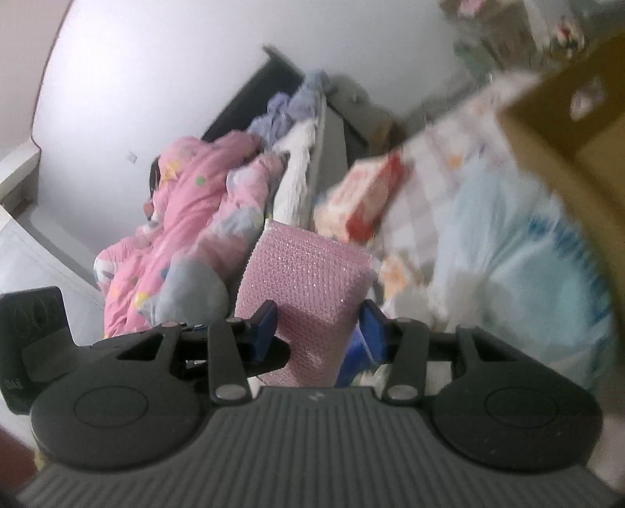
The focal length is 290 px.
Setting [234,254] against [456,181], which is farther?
[234,254]

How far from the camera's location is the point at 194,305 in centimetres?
56.6

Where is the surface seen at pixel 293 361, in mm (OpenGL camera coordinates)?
(-12, -55, -131)

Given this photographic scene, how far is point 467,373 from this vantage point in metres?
0.061

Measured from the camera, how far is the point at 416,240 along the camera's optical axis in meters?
0.388

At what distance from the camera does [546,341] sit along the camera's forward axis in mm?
111

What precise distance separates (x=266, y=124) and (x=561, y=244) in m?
1.654

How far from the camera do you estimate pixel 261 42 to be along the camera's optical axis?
57.84 inches

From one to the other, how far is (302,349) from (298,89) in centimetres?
176.4

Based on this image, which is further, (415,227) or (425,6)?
(425,6)

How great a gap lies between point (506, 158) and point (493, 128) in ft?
0.293

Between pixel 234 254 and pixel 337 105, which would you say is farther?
pixel 337 105

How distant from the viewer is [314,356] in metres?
0.127

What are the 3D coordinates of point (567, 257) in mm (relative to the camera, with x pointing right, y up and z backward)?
(152, -8, -130)

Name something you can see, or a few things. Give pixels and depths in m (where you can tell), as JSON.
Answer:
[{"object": "pink quilt", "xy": [188, 219]}, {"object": "pale blue plastic bag", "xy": [508, 254], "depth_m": 0.155}]

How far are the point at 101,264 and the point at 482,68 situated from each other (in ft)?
8.561

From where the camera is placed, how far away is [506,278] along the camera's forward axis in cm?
14.8

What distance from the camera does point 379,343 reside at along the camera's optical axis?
3.57 inches
